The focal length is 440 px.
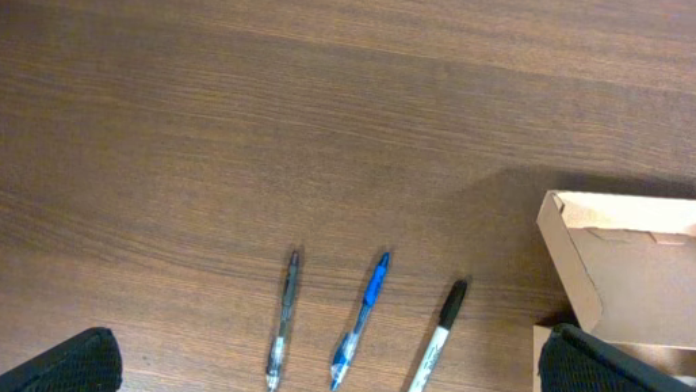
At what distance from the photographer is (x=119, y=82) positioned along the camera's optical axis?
0.483 meters

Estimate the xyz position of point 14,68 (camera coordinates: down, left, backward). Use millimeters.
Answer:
(-145, 380, -485)

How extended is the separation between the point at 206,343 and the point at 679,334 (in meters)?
0.413

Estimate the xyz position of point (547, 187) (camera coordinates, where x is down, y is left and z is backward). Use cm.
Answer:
(-0.9, -21.1, -47.0)

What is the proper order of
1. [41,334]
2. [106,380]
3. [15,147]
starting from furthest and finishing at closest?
[15,147] → [41,334] → [106,380]

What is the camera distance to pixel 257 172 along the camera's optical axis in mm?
468

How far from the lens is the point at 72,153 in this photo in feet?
1.537

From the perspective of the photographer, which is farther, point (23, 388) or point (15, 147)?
point (15, 147)

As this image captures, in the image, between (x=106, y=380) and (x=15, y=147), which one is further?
(x=15, y=147)

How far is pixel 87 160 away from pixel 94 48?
13.3 centimetres

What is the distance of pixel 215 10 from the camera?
500 millimetres

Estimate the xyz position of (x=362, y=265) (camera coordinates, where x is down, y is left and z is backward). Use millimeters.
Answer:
(71, -14, -452)

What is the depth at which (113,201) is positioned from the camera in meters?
0.460

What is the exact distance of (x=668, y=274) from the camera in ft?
1.316

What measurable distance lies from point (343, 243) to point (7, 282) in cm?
35.2

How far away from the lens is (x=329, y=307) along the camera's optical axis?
0.445 meters

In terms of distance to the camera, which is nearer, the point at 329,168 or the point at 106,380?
the point at 106,380

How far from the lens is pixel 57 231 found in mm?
453

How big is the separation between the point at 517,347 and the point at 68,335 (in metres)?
0.453

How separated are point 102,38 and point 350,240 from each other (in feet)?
1.197

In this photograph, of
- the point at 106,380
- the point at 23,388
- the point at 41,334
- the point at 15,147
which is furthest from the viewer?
the point at 15,147

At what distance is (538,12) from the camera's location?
504mm

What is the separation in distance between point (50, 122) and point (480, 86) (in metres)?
0.477
